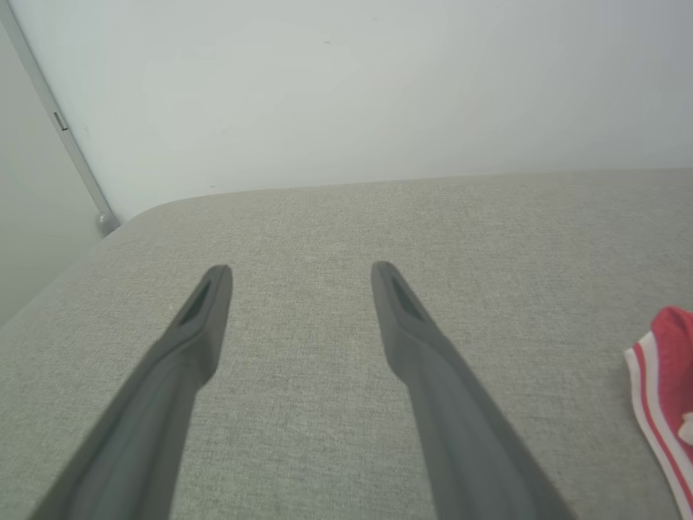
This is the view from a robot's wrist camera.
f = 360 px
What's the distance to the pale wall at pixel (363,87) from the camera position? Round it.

23 inches

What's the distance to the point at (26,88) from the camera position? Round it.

24 inches

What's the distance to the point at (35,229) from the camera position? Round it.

25 inches

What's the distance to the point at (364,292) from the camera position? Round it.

11 inches

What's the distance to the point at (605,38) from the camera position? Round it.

20 inches

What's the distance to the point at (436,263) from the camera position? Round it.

12 inches

